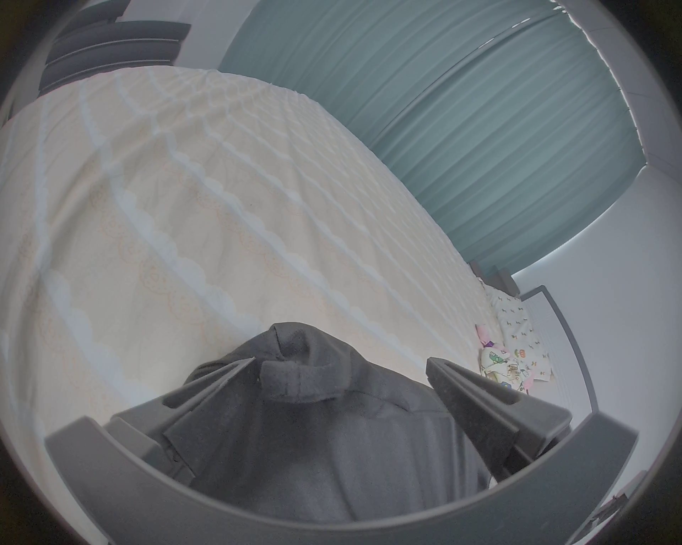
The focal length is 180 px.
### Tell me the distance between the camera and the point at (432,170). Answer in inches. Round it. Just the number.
45

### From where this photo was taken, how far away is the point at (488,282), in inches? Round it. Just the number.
56

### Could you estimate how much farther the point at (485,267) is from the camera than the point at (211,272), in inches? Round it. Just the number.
53

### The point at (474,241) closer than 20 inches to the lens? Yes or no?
no

